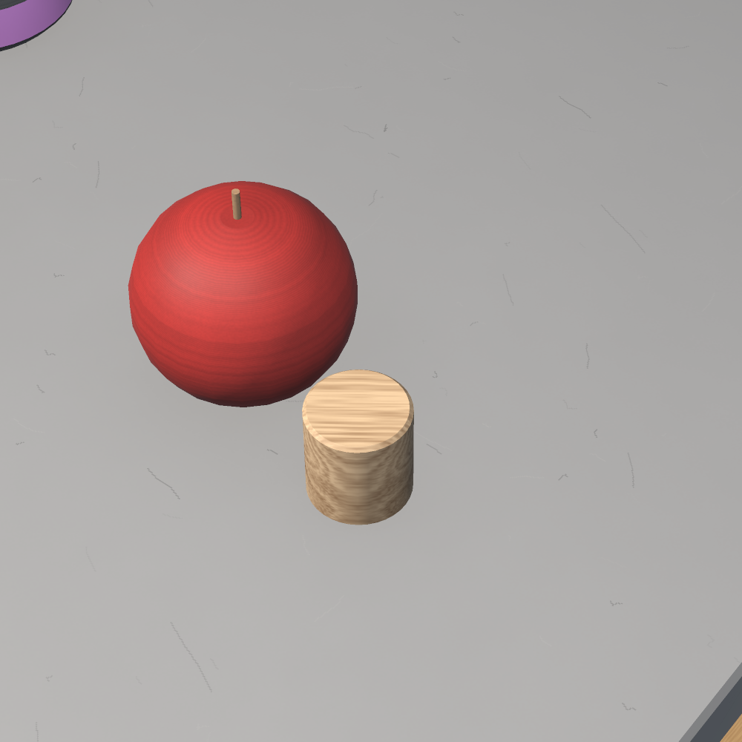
Input: I'd like the distance from the camera to the cylinder located at [358, 446]. Answer in inches.
Output: Roughly 23.7 in.
Input: The spot at pixel [194, 262] is how far from the camera? Answer in inches.
Output: It's about 24.4 in away.
Input: How far apart are the spot at pixel [274, 335] and the spot at pixel [317, 238] in real space, point to point? Answer in inches.
Output: That's roughly 1.3 in.
Input: What is the distance between the camera and the spot at pixel [46, 536]? Answer in inches.
Output: The camera is 24.7 in from the spot at pixel [46, 536].
Input: Next, the distance between the cylinder located at [358, 446] and the spot at pixel [46, 536]. Answer in inches.
Output: They're about 4.0 in apart.
Input: Along the viewing direction, how far away is the spot at pixel [346, 287]? Answer in inches.
Output: The camera is 25.0 in from the spot at pixel [346, 287].
